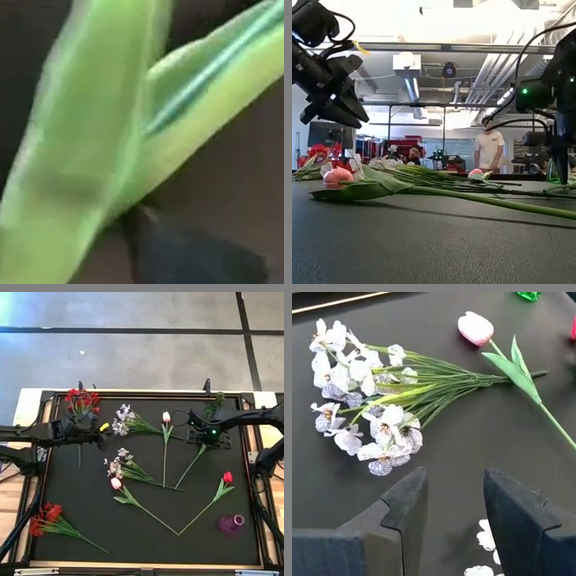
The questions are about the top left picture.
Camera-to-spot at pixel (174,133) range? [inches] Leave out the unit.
3.8
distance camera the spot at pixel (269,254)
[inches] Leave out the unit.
4.5
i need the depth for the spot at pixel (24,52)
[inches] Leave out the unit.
3.6
